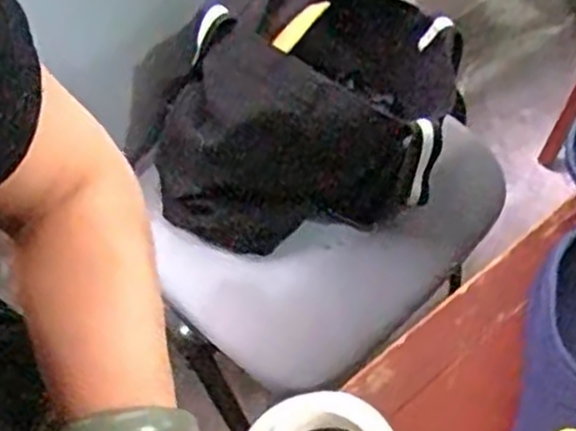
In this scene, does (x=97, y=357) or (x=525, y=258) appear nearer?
(x=97, y=357)

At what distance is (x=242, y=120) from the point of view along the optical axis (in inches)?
33.31

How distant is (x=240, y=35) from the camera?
0.830 metres

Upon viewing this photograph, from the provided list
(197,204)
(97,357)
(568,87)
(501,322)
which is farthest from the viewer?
(568,87)

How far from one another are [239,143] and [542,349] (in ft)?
1.618

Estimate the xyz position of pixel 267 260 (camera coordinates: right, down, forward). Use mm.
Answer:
(-26, 56, 940)

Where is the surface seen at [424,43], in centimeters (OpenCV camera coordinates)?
(16.2, -20.3, 91.3)

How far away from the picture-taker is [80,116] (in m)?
0.369

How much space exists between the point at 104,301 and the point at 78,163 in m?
0.066

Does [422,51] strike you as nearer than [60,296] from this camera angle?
No

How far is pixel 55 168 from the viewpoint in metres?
0.350

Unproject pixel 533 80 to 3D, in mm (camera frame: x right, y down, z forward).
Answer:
(593, -323, 1841)

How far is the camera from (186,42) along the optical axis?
33.76 inches

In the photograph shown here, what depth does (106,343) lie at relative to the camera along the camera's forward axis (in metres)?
0.341

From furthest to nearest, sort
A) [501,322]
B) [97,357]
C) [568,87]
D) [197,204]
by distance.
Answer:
[568,87]
[197,204]
[501,322]
[97,357]

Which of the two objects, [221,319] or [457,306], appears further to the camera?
[221,319]

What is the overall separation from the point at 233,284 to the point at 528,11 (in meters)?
1.311

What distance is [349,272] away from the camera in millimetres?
933

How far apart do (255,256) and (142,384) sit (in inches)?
23.90

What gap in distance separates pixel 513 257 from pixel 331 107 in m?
0.351

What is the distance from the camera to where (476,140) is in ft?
3.426

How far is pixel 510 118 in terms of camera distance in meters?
1.813

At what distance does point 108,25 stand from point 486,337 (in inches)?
23.79
